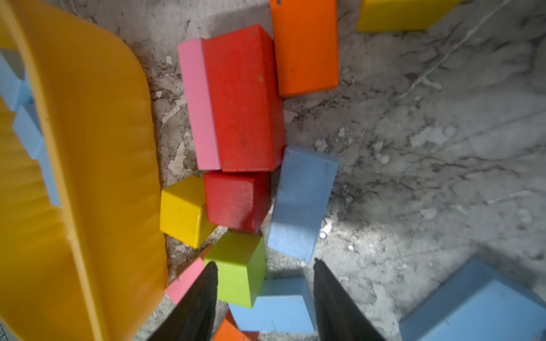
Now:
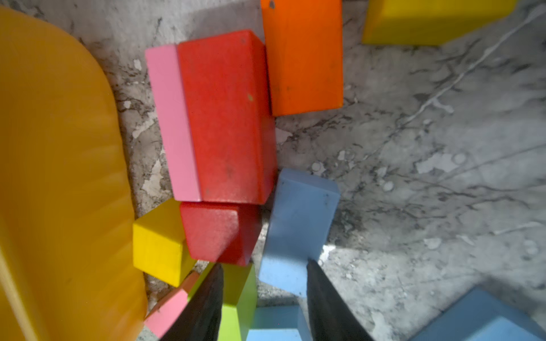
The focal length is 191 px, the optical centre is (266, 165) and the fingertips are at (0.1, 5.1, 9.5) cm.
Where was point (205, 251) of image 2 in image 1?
[221, 217]
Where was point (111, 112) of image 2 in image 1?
[146, 99]
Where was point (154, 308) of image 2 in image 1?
[174, 279]
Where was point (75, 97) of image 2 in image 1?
[121, 84]
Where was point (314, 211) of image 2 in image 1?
[316, 179]
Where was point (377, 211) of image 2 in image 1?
[375, 183]
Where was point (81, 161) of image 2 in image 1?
[123, 136]
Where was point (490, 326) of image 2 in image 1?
[483, 290]
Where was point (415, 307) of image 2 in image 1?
[415, 279]
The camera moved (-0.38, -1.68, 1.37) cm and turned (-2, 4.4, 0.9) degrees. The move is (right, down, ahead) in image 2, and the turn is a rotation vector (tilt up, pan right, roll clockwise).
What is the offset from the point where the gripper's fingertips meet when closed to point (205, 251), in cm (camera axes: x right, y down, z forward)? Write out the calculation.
Match in image 1: (221, 217)
Lens distortion: small
With the camera's turn undone = (221, 217) rotated by (2, -4.4, -0.9) degrees = (206, 212)
Shift in y = 212 - 251 = -39 px
Pixels from centre = 212 - 165 = 47 px
Depth = (focal length * move down - pixels from centre * move ahead) / shift = (191 * (-1.68) - 47 * 1.37) / (-39) = (-320.88 - 64.39) / (-39) = -385.27 / (-39) = 9.9 cm
Right of the camera: about -3.1 cm
Down from the camera: about 4.2 cm
From the fingertips = (right, down, depth) - fingertips = (-3.1, 4.2, 9.9) - (0.1, 5.1, 9.5) = (-3.2, -0.9, 0.4) cm
If I closed now, would that point be between the fingertips? maybe
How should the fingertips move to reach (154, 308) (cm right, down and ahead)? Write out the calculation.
Match in image 1: (174, 279)
Lens distortion: small
With the camera's turn undone = (174, 279) rotated by (2, -4.4, -0.9) degrees = (159, 276)
Shift in y = 276 - 308 = -32 px
Pixels from centre = 276 - 165 = 111 px
Depth = (focal length * move down - pixels from centre * move ahead) / shift = (191 * (-1.68) - 111 * 1.37) / (-32) = (-320.88 - 152.07) / (-32) = -472.95 / (-32) = 14.8 cm
Right of the camera: about -8.6 cm
Down from the camera: about 10.4 cm
From the fingertips = (right, down, depth) - fingertips = (-8.6, 10.4, 14.8) - (0.1, 5.1, 9.5) = (-8.7, 5.3, 5.3) cm
If I closed now, would that point be between the fingertips? no
